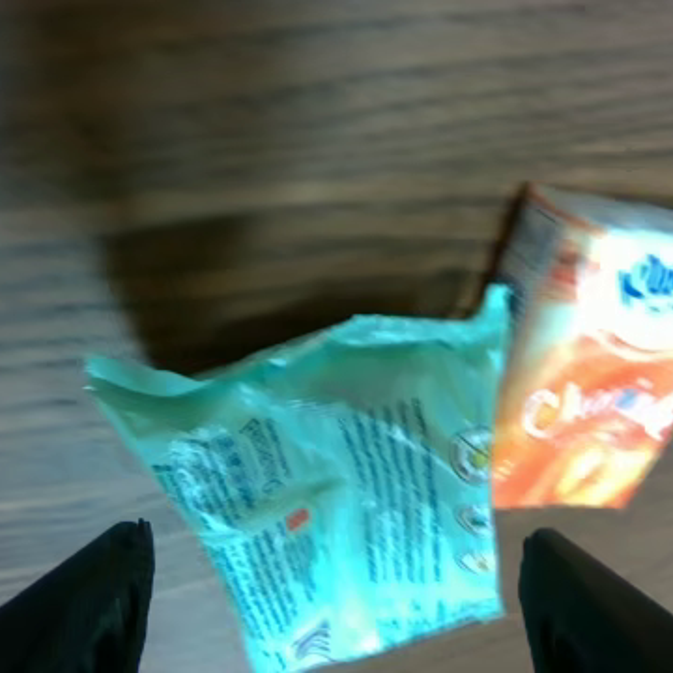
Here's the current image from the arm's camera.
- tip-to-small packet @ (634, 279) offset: right 6 cm, up 3 cm, forward 4 cm
